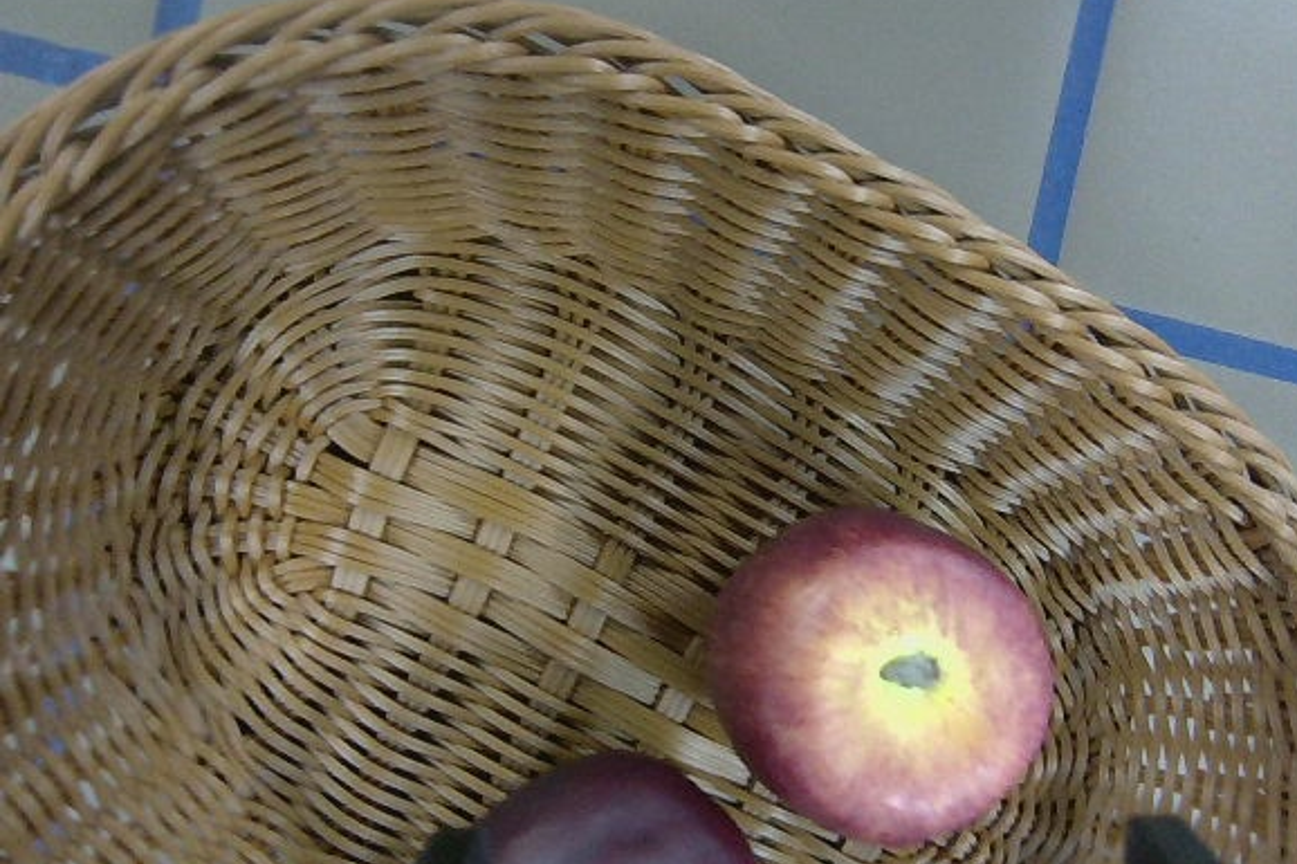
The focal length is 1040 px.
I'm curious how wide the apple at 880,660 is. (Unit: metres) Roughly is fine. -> about 0.08 m
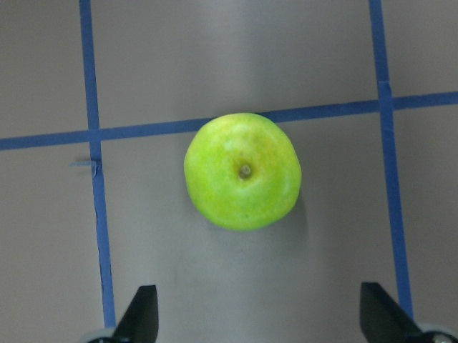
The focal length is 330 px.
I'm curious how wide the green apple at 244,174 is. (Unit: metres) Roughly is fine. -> about 0.08 m
